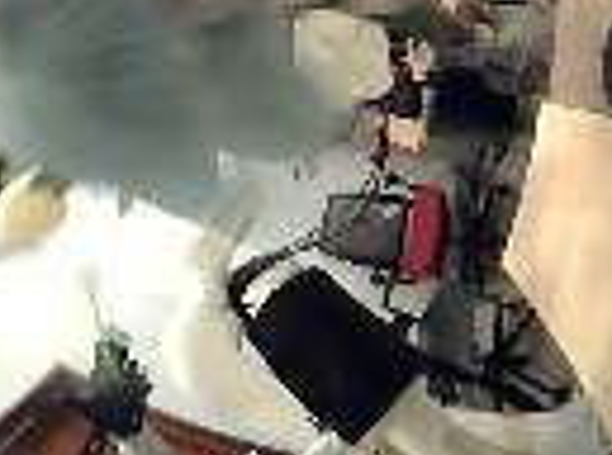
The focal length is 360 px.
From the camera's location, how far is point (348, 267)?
2.465 metres

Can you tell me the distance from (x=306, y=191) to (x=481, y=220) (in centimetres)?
120.6

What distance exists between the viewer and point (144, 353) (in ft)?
5.947

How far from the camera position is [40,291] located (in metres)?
1.904

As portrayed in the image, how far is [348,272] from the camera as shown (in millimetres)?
2423

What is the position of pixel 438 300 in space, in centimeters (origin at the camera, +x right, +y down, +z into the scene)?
(58.5, 33.1, 161.8)

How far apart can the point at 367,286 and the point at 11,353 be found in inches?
82.18

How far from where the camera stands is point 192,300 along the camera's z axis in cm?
46.4

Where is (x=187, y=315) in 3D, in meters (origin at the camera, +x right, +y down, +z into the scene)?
(-0.145, 0.117, 0.447)

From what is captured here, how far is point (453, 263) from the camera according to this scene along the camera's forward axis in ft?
6.901

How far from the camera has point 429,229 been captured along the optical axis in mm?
1928

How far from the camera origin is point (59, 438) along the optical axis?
1.251 m

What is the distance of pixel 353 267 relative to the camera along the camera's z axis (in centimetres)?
246.3

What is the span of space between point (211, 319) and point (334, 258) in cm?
208.0

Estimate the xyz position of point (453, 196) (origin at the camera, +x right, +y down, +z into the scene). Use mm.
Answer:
(1031, -176, 2536)

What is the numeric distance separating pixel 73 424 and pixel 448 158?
278.8cm

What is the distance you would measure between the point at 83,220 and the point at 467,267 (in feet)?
8.764

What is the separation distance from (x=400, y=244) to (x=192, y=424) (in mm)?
1548
